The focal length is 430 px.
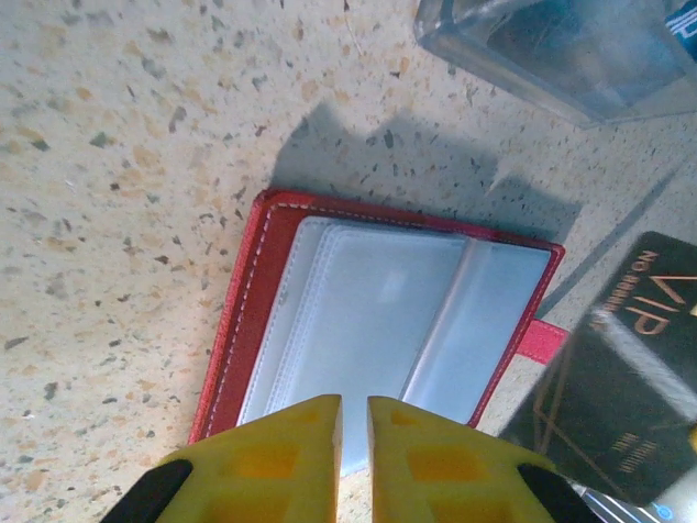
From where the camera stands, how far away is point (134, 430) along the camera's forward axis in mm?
106

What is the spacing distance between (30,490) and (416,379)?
0.384 feet

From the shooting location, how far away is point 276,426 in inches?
2.90

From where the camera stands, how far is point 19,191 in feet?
0.231

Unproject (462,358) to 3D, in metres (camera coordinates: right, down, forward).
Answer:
(0.047, 0.040, 0.176)

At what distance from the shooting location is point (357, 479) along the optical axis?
0.189 meters

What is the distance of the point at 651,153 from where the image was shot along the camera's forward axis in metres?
0.225

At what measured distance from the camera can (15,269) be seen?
0.075 m

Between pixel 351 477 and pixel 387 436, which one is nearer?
pixel 387 436

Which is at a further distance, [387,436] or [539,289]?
[539,289]

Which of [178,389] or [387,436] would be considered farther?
[178,389]

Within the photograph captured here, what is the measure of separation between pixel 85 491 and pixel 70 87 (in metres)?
0.095

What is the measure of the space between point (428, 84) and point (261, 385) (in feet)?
0.299

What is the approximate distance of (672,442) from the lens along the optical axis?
0.126 m

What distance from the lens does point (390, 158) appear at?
117mm

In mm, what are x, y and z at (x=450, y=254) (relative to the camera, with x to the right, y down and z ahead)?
(32, -2, 136)

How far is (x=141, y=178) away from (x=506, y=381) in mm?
225

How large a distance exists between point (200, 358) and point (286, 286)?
30 mm

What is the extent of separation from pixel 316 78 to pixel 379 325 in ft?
0.235

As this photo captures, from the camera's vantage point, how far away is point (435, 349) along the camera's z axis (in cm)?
16.0

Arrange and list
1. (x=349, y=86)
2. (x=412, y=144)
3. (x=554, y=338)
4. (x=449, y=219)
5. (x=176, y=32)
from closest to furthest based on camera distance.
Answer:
(x=176, y=32), (x=349, y=86), (x=412, y=144), (x=449, y=219), (x=554, y=338)

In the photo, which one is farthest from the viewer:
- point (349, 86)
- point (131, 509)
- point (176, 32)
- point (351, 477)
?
point (351, 477)

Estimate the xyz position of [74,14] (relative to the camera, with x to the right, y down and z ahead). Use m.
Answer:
(-0.042, -0.038, 0.065)
